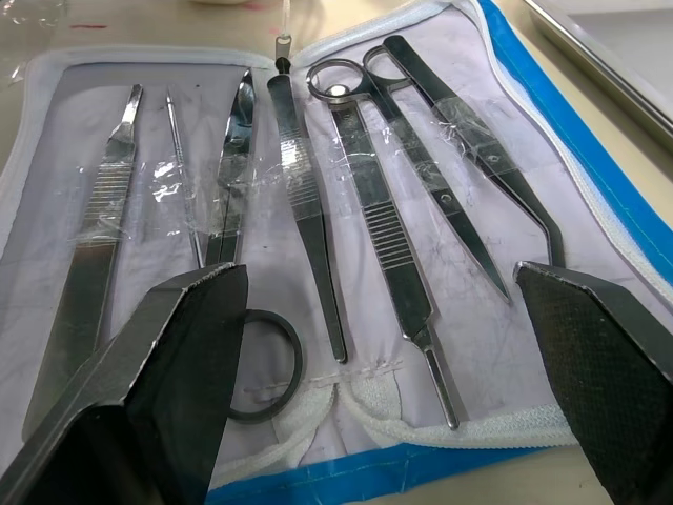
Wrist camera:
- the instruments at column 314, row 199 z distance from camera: 0.12 m
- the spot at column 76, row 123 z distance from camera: 0.14 m
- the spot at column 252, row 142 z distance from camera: 0.13 m
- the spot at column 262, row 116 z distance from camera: 0.14 m
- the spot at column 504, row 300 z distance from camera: 0.10 m
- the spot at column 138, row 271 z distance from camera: 0.11 m
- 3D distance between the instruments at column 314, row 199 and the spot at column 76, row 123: 0.09 m
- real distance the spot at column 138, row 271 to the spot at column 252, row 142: 0.05 m
